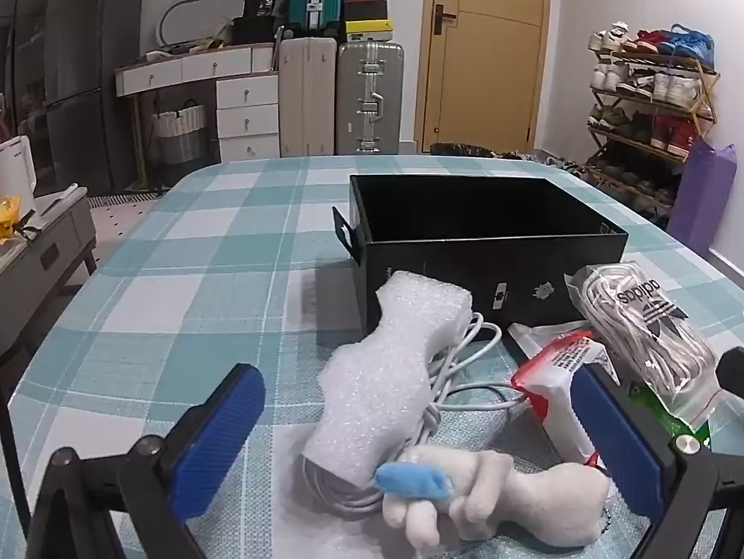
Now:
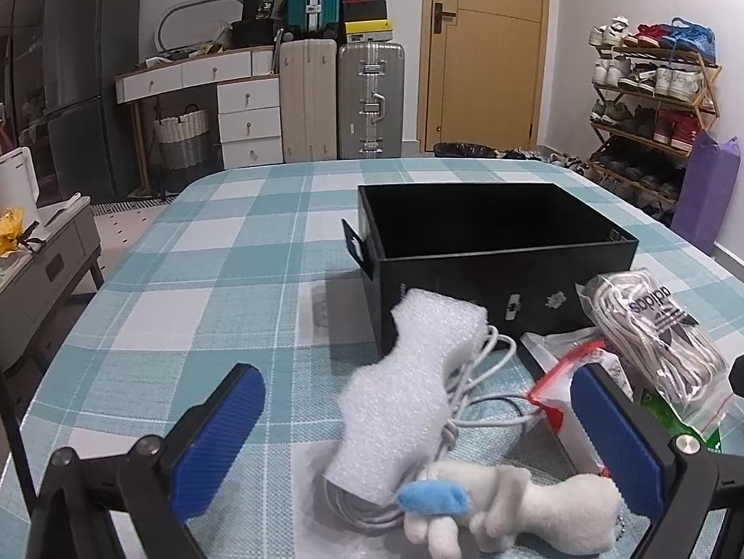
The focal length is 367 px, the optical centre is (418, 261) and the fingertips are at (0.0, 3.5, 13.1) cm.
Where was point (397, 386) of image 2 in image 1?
[378, 365]
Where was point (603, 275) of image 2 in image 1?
[592, 266]
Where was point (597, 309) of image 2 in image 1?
[584, 300]
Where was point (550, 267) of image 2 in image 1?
[538, 257]
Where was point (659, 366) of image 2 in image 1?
[647, 357]
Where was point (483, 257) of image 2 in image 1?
[470, 243]
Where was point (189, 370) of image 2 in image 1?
[176, 352]
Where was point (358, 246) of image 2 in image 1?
[348, 233]
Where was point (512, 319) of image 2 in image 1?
[499, 308]
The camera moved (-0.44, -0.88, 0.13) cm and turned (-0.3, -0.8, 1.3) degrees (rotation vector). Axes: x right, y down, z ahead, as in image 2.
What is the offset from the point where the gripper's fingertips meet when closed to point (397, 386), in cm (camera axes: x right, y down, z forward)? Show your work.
In image 1: (378, 365)
Lens distortion: too large to triangulate
Depth by eye ≈ 13.3 cm
Right of the camera ≈ -0.8 cm
Down from the camera ≈ 4.8 cm
From the fingertips = (right, down, depth) − fingertips = (-0.8, 4.8, 13.3) − (0.0, 3.5, 13.1) = (-0.8, 1.3, 0.2) cm
Between the fingers? maybe
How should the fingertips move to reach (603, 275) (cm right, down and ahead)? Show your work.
In image 1: (592, 266)
Lens distortion: too large to triangulate
Depth by eye ≈ 20.2 cm
Right of the camera ≈ 11.2 cm
Down from the camera ≈ 0.9 cm
From the fingertips = (right, down, depth) − fingertips = (11.2, 0.9, 20.2) − (0.0, 3.5, 13.1) = (11.2, -2.6, 7.1) cm
Between the fingers? no
